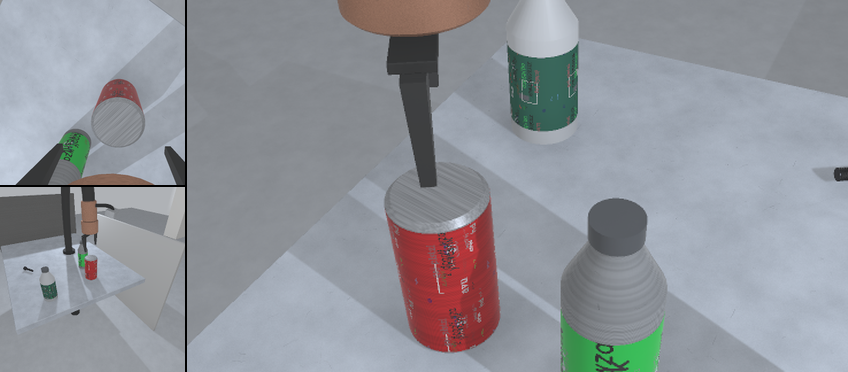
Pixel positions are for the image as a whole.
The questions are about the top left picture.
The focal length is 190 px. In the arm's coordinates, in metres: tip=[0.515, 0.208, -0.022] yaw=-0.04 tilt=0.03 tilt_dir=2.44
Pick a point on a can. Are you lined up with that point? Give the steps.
Can: at (118, 115)
Going straight down, the gripper lands at: (115, 126)
Error right in the image ≈ 0.003 m
Error up in the image ≈ 0.014 m
Image right, in the arm's axes = (cos(yaw), sin(yaw)) = (cos(-0.04), sin(-0.04)) = (0.999, -0.040)
Image up, in the arm's axes = (-sin(yaw), cos(yaw)) = (0.040, 0.999)
Move = error right * image right + error up * image up = 0.003 * (0.999, -0.040) + 0.014 * (0.040, 0.999) = (0.004, 0.014) m
Target = tip + move = (0.515, 0.208) + (0.004, 0.014) = (0.519, 0.222) m
Distance to move = sqrt(0.004^2 + 0.014^2) = 0.015 m
Lined up (within 0.02 m)? 0.015 < 0.02, so yes
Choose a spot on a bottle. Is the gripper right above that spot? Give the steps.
Bottle: at (69, 161)
Going straight down, the gripper lands at: (115, 126)
Error right in the image ≈ -0.064 m
Error up in the image ≈ -0.070 m
Image right, in the arm's axes = (cos(yaw), sin(yaw)) = (cos(-0.04), sin(-0.04)) = (0.999, -0.040)
Image up, in the arm's axes = (-sin(yaw), cos(yaw)) = (0.040, 0.999)
Move = error right * image right + error up * image up = -0.064 * (0.999, -0.040) + (-0.070) * (0.040, 0.999) = (-0.067, -0.067) m
Target = tip + move = (0.515, 0.208) + (-0.067, -0.067) = (0.448, 0.141) m
Distance to move = sqrt((-0.067)^2 + (-0.067)^2) = 0.095 m
Lined up (within 0.02 m)? 0.095 >= 0.02, so no
